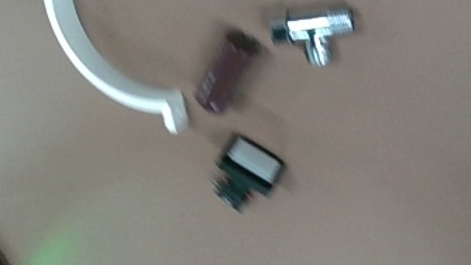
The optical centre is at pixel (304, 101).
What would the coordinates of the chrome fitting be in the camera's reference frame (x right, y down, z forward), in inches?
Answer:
[0.3, -2.0, 15.0]
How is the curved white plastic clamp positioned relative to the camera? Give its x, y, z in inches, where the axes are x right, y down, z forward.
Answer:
[-7.5, -3.0, 16.8]
